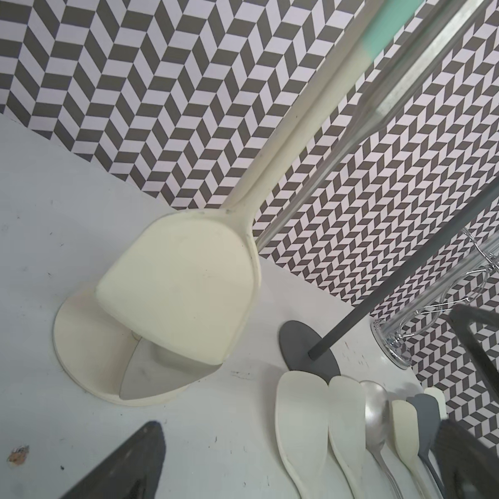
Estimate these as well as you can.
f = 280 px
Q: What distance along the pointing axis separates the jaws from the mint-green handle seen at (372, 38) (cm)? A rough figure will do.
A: That'd be 11 centimeters.
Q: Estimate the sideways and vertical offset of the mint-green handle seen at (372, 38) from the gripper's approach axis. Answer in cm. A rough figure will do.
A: The alignment correction needed for the mint-green handle seen at (372, 38) in the gripper frame is 4 centimeters to the right and 12 centimeters up.
